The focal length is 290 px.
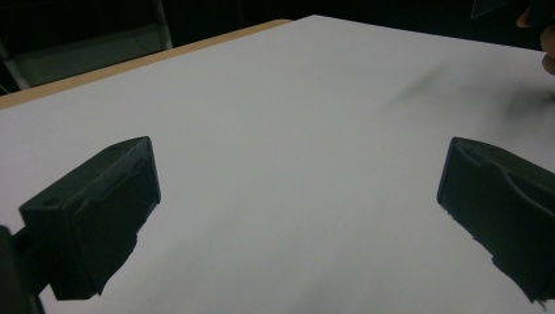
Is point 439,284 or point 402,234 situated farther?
point 402,234

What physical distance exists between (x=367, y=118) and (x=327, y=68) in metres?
0.132

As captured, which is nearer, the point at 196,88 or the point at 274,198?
the point at 274,198

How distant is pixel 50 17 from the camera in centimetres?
130.3

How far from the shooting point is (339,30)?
1.753 feet

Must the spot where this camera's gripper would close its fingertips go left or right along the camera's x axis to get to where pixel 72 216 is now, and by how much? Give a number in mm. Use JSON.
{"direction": "left", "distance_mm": 50}

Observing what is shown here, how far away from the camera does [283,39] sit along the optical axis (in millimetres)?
495

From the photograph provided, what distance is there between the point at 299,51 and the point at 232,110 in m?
0.205

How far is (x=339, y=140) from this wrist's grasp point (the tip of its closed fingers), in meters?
0.149

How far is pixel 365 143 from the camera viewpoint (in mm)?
250

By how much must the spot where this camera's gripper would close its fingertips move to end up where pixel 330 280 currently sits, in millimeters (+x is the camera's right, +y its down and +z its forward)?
(18, 63, 38)

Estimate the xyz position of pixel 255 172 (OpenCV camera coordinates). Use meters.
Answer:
(-0.017, 0.011, 0.219)

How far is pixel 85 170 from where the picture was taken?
67mm

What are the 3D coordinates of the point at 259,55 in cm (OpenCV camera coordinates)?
(-2.7, -15.4, 43.0)

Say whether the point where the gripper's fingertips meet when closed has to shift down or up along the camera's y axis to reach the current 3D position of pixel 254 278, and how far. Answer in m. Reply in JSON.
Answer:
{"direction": "down", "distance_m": 0.062}

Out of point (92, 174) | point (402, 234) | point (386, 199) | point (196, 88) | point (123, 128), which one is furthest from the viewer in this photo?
point (196, 88)

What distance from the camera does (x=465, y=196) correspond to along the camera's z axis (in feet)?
0.249

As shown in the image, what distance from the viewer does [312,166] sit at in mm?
224

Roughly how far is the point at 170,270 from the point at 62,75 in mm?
1703

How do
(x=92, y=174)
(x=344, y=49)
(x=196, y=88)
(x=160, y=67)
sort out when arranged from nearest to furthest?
(x=92, y=174) → (x=196, y=88) → (x=160, y=67) → (x=344, y=49)

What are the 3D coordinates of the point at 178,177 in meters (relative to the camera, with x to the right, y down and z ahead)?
(-0.074, 0.015, 0.214)

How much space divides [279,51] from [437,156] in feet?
0.971

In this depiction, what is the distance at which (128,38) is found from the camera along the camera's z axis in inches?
62.18

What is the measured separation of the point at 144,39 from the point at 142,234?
1.782 metres

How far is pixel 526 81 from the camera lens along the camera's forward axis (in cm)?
33.8

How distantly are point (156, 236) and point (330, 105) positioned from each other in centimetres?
21.3

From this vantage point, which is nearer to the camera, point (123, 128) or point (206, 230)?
point (206, 230)
